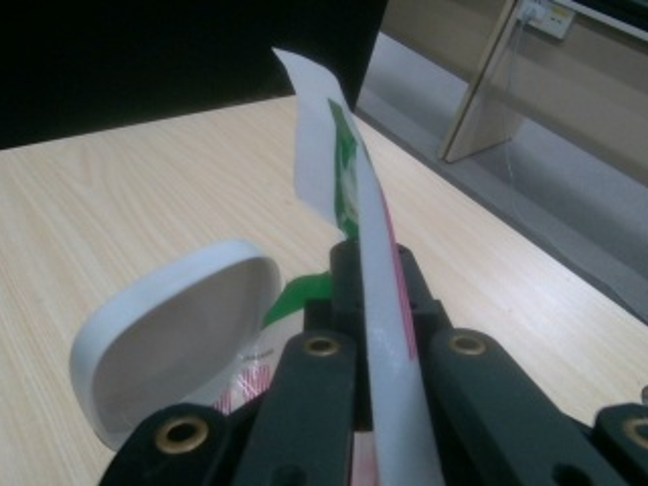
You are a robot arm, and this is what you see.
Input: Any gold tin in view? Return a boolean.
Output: False
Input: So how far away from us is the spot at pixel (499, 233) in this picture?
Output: 496 mm
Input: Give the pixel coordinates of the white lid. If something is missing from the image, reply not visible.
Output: (171, 339)
